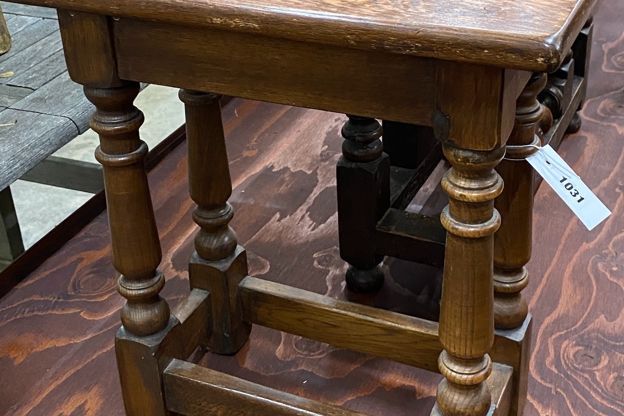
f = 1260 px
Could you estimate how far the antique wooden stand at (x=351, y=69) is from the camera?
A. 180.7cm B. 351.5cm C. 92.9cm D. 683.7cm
C
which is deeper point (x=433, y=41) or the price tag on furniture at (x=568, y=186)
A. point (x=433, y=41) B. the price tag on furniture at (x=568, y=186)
B
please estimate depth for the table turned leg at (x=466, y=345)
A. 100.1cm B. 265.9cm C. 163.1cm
A
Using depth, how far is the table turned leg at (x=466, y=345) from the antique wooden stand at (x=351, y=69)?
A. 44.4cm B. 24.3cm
B
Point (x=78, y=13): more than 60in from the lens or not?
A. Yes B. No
B
